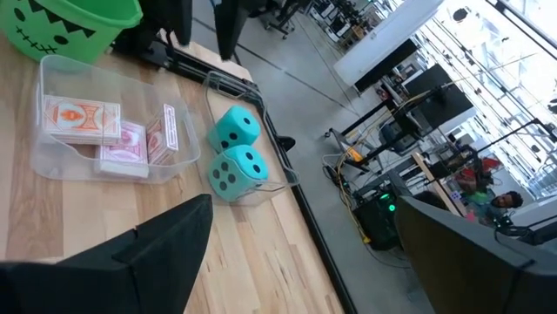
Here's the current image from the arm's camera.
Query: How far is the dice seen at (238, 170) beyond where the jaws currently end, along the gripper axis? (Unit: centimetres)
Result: about 36.0cm
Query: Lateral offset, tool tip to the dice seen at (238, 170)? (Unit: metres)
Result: left by 0.079m
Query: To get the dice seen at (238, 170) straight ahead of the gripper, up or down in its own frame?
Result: down
